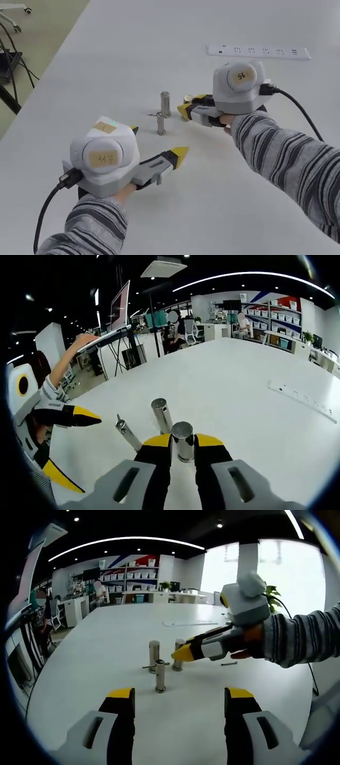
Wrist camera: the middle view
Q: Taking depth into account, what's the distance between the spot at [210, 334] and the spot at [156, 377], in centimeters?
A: 321.9 centimeters
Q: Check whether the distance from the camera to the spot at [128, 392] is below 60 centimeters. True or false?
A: true
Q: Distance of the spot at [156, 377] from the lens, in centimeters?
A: 33.5 centimeters
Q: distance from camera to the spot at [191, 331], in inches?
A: 90.7 inches
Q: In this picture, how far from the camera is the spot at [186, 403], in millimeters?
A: 224 millimeters
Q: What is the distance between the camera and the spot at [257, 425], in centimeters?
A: 14.4 centimeters
